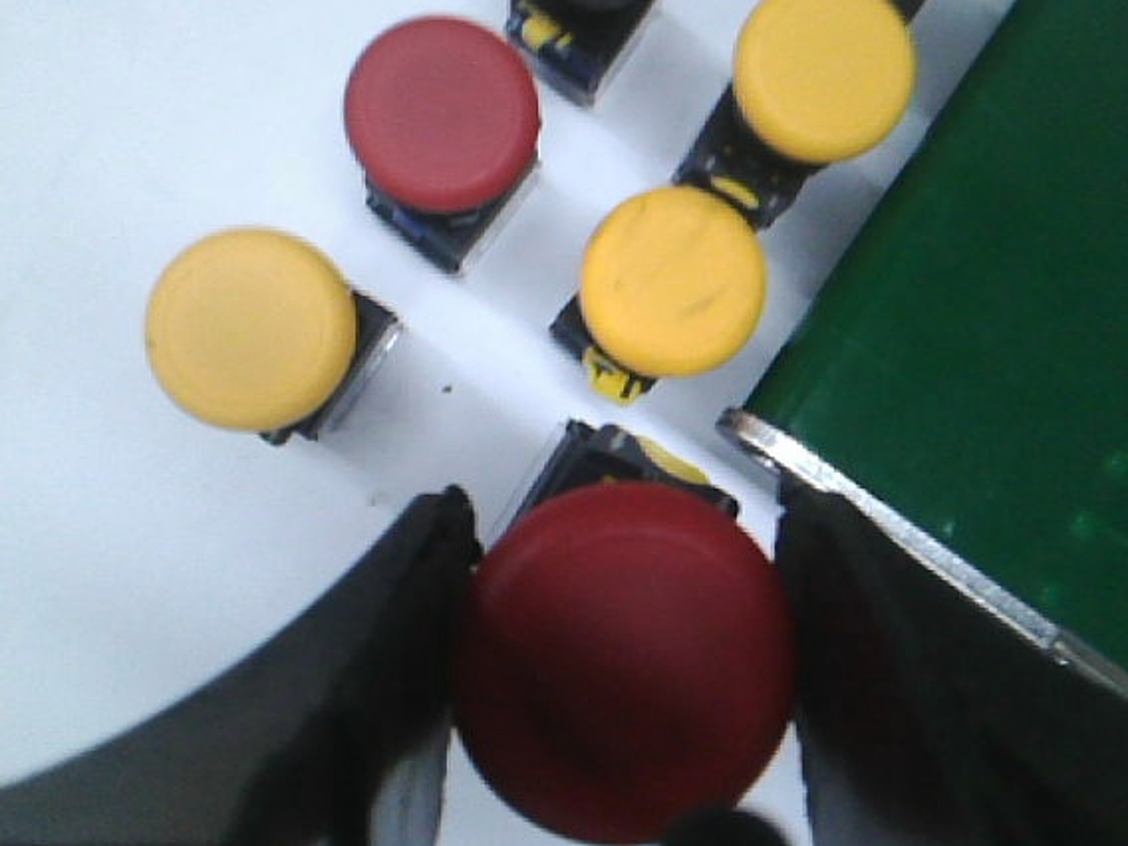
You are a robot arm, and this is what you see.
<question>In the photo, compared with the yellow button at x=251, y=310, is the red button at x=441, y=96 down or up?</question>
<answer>up</answer>
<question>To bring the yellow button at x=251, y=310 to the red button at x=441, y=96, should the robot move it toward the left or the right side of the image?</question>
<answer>right</answer>
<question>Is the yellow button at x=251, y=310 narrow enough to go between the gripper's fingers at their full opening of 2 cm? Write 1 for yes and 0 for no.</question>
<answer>0</answer>
